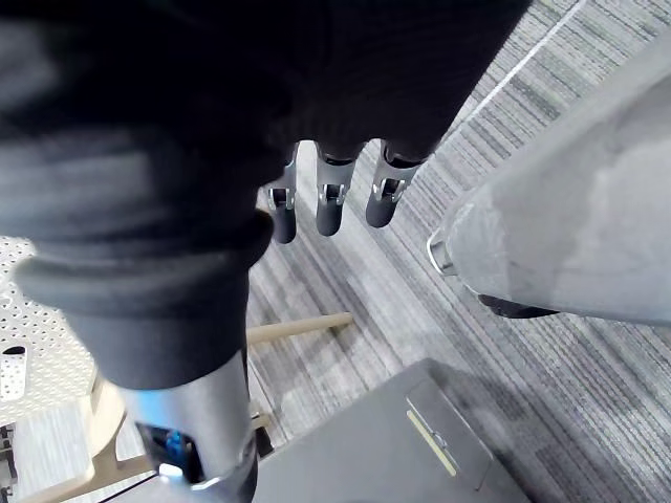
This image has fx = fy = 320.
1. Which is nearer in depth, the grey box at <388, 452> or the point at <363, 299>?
the grey box at <388, 452>
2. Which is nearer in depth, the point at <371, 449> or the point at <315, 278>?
the point at <371, 449>
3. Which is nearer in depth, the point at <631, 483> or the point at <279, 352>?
the point at <631, 483>
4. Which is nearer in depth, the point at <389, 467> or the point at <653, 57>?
the point at <653, 57>
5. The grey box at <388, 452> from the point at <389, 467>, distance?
1.8 cm
